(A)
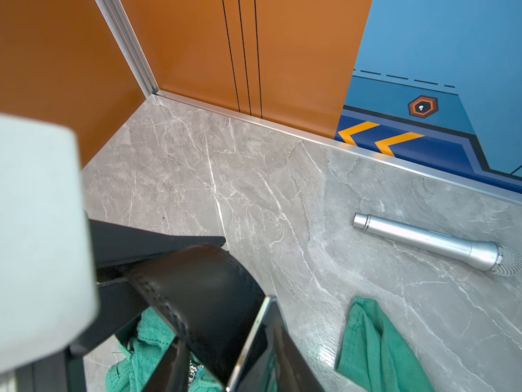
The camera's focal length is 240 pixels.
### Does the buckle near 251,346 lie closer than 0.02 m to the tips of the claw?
yes

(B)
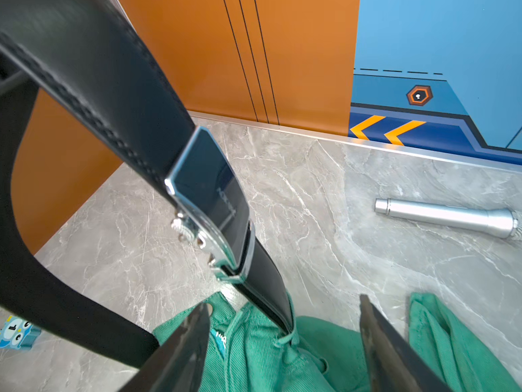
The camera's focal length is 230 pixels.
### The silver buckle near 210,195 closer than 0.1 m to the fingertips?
yes

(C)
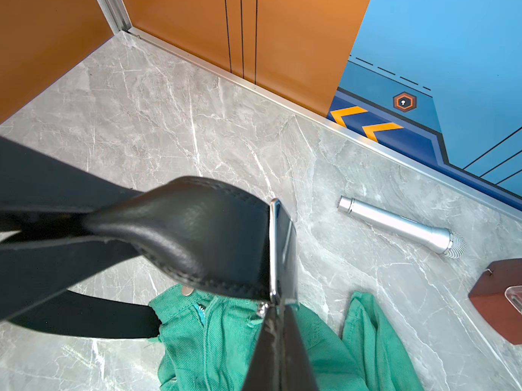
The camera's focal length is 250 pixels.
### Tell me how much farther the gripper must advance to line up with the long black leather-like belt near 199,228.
I'd say 0.007 m.

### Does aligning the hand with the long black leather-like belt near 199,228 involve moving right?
no

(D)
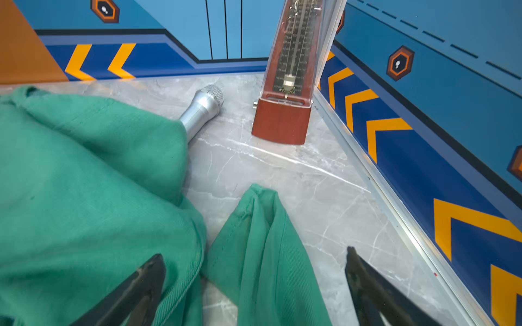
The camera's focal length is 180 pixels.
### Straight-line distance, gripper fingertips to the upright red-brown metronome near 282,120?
Estimated at 0.224 m.

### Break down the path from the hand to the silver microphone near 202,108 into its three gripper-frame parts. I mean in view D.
0.092 m left, 0.021 m up and 0.246 m forward in the hand's frame.

